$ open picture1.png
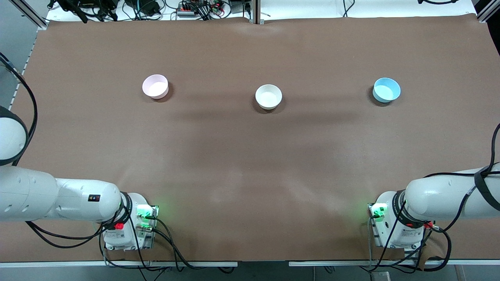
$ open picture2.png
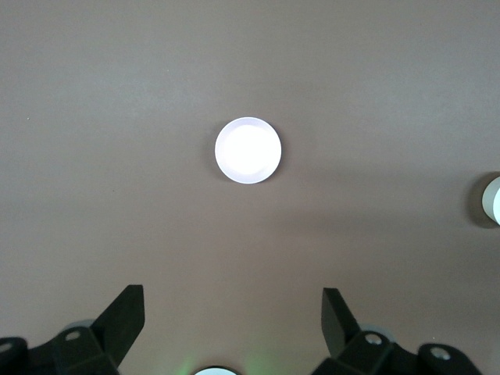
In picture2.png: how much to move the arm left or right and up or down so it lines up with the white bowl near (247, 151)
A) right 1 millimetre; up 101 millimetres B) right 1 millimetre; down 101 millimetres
A
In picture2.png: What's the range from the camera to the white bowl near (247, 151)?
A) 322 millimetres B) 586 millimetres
B
